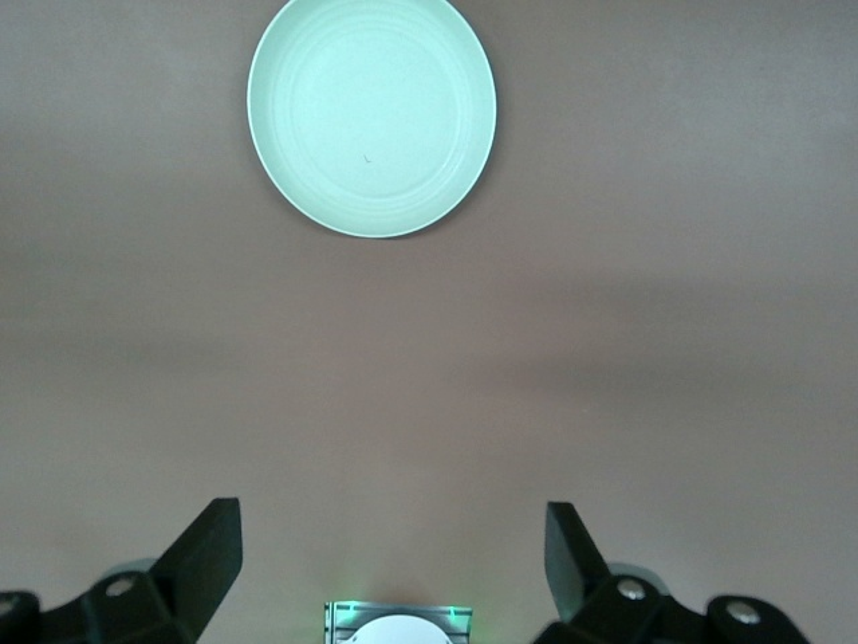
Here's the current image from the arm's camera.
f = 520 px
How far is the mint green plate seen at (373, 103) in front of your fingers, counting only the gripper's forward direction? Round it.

Approx. 14 in.

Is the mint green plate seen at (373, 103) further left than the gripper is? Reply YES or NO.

YES.

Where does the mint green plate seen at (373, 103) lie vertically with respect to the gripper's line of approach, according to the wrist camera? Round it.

9 in up.

